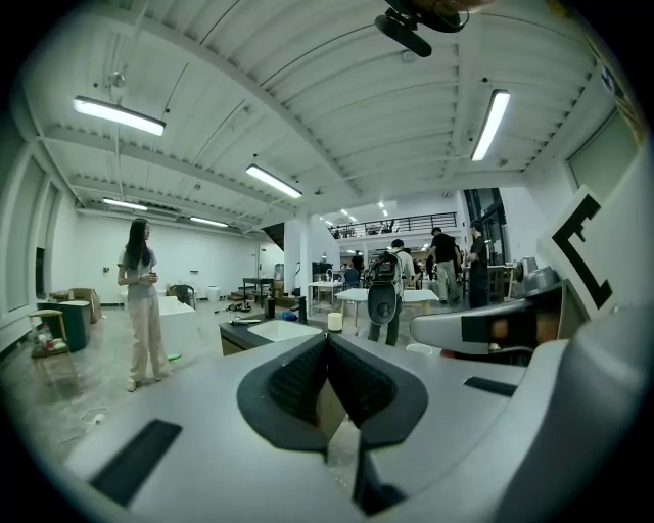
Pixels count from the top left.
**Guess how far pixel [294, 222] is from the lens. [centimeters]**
approximately 496.4 cm

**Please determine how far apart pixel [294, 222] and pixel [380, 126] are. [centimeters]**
approximately 381.3 cm

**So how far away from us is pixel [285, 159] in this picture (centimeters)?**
approximately 230.4 cm

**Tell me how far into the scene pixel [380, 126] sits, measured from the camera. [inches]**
approximately 63.7 in

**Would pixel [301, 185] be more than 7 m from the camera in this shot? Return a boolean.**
false

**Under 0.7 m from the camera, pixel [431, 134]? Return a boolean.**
false

